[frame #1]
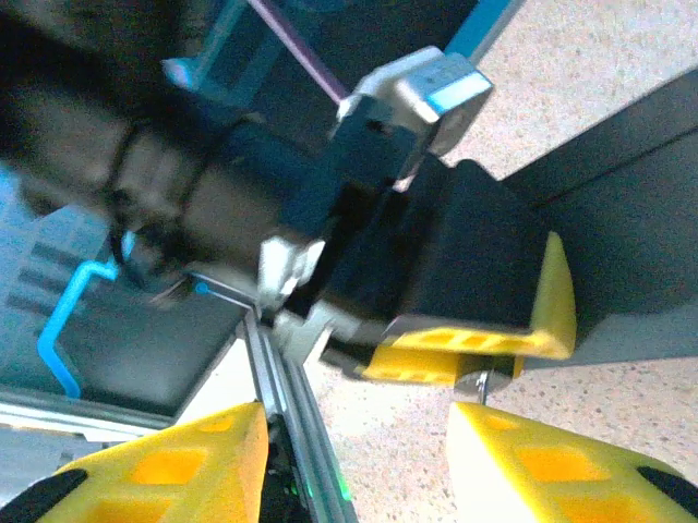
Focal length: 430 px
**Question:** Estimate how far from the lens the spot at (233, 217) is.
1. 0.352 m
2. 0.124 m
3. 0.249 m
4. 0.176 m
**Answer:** 2. 0.124 m

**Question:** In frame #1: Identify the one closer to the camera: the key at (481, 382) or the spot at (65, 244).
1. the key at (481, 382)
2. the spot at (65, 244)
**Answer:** 1. the key at (481, 382)

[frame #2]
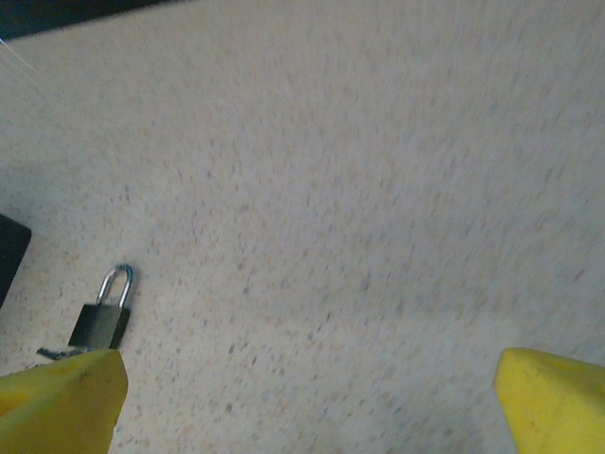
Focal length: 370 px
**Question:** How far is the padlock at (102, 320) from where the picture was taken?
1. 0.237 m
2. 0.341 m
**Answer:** 1. 0.237 m

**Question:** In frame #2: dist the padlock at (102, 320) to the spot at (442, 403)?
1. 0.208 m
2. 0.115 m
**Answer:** 1. 0.208 m

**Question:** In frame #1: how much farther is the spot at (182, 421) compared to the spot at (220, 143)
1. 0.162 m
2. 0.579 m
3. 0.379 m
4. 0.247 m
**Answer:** 2. 0.579 m

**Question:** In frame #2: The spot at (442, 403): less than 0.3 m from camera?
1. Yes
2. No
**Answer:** 1. Yes

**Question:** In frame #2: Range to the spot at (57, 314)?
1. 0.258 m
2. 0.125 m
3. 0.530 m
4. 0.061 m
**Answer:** 1. 0.258 m

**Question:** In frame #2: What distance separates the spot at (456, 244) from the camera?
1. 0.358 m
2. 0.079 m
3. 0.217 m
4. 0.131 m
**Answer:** 3. 0.217 m

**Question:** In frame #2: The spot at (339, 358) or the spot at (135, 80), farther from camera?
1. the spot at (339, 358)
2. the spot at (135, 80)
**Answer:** 2. the spot at (135, 80)

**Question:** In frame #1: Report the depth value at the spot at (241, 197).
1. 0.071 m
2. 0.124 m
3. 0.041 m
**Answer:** 2. 0.124 m

